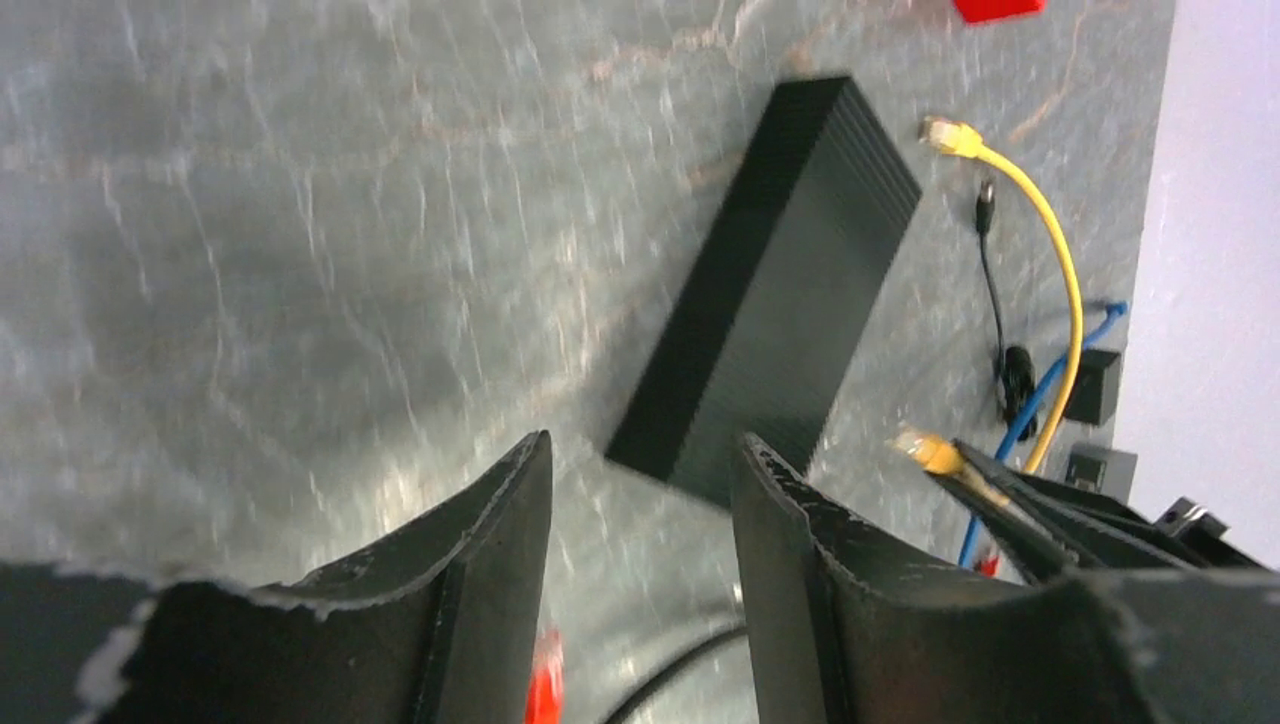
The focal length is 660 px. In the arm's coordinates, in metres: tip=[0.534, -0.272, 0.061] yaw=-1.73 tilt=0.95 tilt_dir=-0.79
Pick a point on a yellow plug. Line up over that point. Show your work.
Yellow plug: at (948, 134)
Where the gripper would land: (543, 411)
Gap right in the picture: about 0.214 m
Gap up in the picture: about 0.098 m
Picture right, in the arm's axes = (cos(yaw), sin(yaw)) = (cos(-1.73), sin(-1.73)) = (-0.159, -0.987)
Picture up, in the arm's axes = (-sin(yaw), cos(yaw)) = (0.987, -0.159)
Move = gap right * picture right + gap up * picture up = 0.214 * (-0.159, -0.987) + 0.098 * (0.987, -0.159) = (0.063, -0.227) m
Target = tip + move = (0.534, -0.272) + (0.063, -0.227) = (0.597, -0.499) m
Distance to move = sqrt(0.063^2 + (-0.227)^2) = 0.236 m
Lined up to begin with (within 0.02 m)? 0.236 >= 0.02, so no
